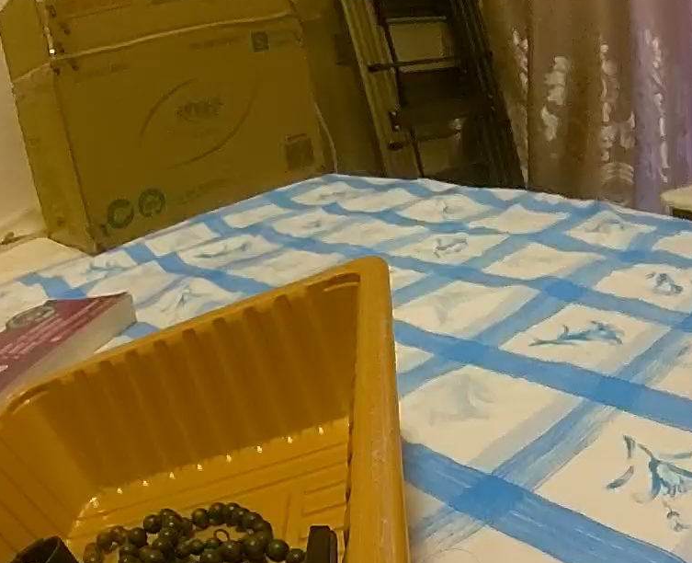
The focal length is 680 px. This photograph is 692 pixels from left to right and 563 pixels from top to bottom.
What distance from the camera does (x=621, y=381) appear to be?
36.0 centimetres

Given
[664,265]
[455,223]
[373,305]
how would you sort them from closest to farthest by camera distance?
1. [373,305]
2. [664,265]
3. [455,223]

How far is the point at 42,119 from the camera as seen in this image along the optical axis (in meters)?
0.877

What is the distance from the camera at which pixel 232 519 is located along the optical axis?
241 millimetres

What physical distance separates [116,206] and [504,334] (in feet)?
2.013

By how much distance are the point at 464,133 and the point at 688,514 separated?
159.2cm

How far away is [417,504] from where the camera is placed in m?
0.285

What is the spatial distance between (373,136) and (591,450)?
132.0 cm

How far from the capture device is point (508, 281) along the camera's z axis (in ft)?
1.750

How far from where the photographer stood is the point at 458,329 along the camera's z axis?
0.459 metres

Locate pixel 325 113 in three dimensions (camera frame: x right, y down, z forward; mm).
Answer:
(-44, -368, 1476)

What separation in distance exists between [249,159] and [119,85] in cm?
23.1

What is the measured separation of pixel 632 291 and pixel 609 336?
0.281 ft

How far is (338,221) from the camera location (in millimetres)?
796

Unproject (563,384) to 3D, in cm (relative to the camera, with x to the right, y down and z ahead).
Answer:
(12.2, 5.5, 36.8)

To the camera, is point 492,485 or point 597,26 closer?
point 492,485

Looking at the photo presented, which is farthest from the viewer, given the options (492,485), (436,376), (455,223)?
(455,223)

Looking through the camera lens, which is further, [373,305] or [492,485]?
[492,485]

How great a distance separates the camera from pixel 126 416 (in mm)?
297

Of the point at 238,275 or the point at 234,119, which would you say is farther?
the point at 234,119

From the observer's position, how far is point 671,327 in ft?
1.364

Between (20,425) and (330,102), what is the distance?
128.8cm

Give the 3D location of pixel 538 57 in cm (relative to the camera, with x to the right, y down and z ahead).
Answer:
(47.8, -57.7, 163.2)
